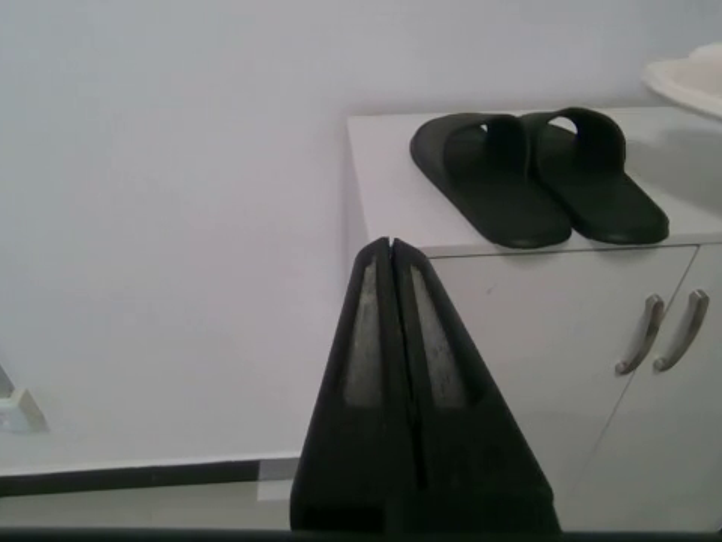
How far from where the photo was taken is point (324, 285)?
1.695 ft

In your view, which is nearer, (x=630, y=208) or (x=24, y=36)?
(x=630, y=208)

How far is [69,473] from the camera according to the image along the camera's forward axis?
651mm

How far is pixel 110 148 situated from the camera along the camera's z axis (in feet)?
1.363

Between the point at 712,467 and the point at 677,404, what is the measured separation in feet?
0.401

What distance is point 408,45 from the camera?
398 millimetres

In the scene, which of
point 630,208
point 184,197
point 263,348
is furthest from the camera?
point 263,348

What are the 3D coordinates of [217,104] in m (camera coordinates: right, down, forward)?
(-0.120, -0.139, 0.406)

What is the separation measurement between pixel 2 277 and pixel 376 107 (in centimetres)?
40.1

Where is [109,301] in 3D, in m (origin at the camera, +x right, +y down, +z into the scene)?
(-0.263, 0.032, 0.503)

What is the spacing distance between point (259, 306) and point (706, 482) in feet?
1.517

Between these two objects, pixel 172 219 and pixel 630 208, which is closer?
pixel 630 208

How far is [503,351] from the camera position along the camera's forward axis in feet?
1.014

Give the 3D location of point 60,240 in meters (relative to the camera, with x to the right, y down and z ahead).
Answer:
(-0.286, -0.030, 0.458)

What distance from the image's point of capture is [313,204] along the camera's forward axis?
0.464 metres

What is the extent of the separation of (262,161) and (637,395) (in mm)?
354

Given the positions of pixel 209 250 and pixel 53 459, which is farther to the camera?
pixel 53 459

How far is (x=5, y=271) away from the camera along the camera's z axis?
0.470 metres

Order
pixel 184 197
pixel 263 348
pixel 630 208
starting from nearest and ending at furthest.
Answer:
1. pixel 630 208
2. pixel 184 197
3. pixel 263 348

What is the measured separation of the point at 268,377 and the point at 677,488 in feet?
1.425

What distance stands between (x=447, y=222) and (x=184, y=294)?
335mm

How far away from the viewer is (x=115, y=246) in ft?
1.532

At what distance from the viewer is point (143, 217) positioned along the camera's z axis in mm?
454
